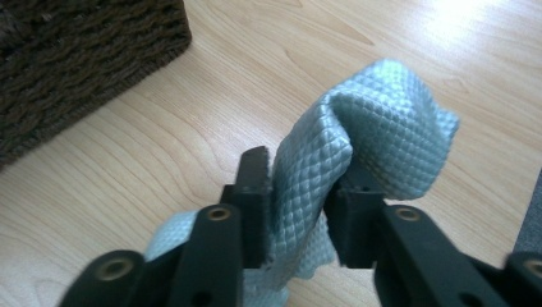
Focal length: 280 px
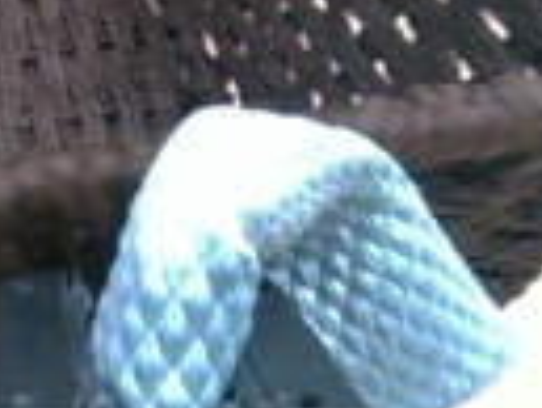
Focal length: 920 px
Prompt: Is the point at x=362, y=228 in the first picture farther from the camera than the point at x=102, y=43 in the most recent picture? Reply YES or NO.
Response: NO.

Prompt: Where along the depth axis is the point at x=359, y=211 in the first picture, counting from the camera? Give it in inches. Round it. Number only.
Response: 3

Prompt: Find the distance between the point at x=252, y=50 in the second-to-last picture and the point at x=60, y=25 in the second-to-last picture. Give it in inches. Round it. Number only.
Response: 5

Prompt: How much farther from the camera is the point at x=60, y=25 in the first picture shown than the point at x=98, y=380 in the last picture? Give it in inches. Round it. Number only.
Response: 3

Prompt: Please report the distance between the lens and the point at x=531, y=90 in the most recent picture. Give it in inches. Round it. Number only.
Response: 5

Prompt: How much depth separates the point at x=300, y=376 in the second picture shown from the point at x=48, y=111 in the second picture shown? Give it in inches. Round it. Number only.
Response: 7

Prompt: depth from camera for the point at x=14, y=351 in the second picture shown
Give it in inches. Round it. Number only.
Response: 3

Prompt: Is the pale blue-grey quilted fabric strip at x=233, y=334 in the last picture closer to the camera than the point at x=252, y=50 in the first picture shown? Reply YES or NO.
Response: YES.

